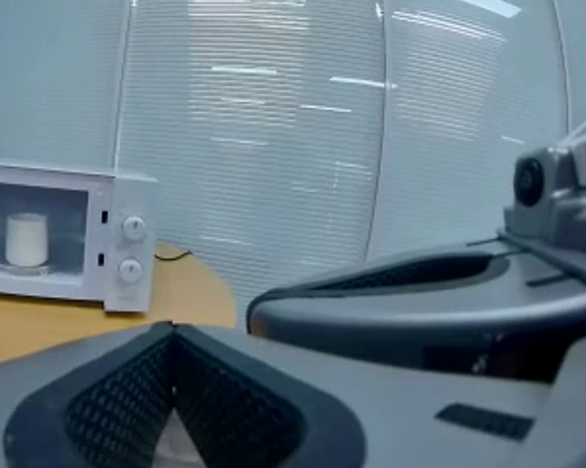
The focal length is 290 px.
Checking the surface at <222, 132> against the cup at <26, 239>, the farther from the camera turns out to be the surface at <222, 132>.
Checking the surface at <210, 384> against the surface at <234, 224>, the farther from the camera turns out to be the surface at <234, 224>.
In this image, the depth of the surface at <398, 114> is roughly 47.5 inches.
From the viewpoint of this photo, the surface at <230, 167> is 45.3 inches away.
